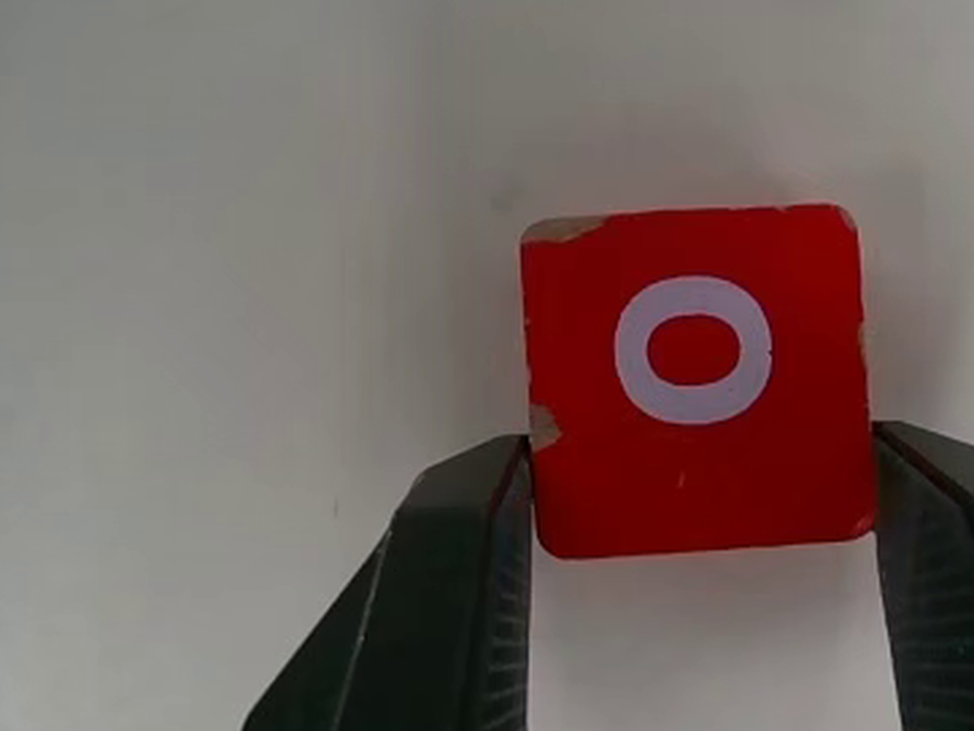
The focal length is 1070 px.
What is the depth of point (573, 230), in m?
0.100
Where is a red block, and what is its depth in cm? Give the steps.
Location: (697, 362)
Endpoints: (687, 212), (708, 549)
Size in the image = √((708 - 687)² + (549 - 212)²) = 338 px
Physical size ≈ 3.1 cm
Depth = focal length × physical size / size in the image = 1070 × 3.1 / 338 = 9.8 cm
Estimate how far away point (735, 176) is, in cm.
11.3
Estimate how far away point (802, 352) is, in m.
0.097
